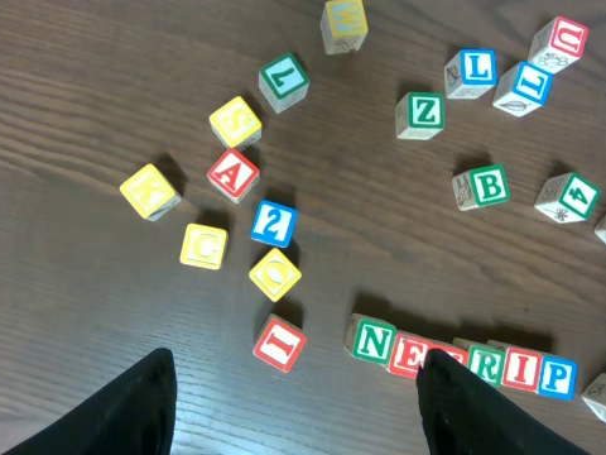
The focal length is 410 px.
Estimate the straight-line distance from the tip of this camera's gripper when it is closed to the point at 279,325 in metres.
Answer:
0.213

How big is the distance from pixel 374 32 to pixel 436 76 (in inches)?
2.66

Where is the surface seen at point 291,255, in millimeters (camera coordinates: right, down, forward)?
(-10, 23, 339)

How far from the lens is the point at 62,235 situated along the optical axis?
31.9cm

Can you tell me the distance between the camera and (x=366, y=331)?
309 millimetres

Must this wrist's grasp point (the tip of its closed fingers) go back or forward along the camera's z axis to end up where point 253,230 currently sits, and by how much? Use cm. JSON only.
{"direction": "forward", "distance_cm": 21.2}

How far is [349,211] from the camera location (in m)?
0.348

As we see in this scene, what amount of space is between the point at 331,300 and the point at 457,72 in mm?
217

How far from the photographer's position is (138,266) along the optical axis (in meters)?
0.324

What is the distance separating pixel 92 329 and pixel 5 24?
0.845ft

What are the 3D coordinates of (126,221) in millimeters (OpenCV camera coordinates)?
(-141, -5, 326)

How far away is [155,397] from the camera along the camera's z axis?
0.267 ft

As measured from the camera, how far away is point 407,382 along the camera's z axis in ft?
1.125

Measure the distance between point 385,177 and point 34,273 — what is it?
294 mm

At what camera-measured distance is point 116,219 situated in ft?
1.066

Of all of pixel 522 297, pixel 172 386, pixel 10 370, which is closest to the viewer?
pixel 172 386

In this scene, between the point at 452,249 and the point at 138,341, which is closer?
the point at 138,341

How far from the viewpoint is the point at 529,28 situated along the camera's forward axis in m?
0.381

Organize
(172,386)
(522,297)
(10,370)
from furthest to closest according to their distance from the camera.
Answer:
1. (522,297)
2. (10,370)
3. (172,386)

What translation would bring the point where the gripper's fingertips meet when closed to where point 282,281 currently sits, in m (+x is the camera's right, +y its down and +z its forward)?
(-0.013, 0.006, 0.211)

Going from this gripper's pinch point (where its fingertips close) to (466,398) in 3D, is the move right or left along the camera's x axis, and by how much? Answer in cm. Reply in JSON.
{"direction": "right", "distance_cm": 3.1}

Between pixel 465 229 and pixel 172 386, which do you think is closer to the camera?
pixel 172 386

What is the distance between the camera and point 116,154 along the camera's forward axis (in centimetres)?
32.9

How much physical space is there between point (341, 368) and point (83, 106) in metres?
0.300

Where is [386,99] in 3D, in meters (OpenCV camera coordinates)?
(0.073, -0.112, 0.359)

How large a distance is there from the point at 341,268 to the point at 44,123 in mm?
268
